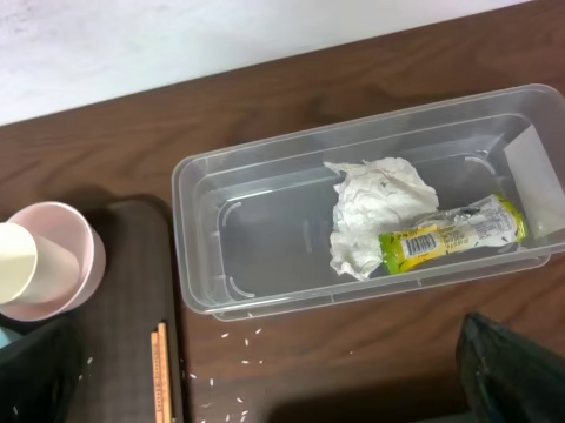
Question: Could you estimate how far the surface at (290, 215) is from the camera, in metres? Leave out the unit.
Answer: 0.402

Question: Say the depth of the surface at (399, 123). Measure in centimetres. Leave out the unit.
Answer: 33.1

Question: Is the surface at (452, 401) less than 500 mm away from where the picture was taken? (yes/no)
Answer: Yes.

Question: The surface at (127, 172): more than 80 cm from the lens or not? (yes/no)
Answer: No.

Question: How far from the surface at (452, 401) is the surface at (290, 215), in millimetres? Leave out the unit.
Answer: 224

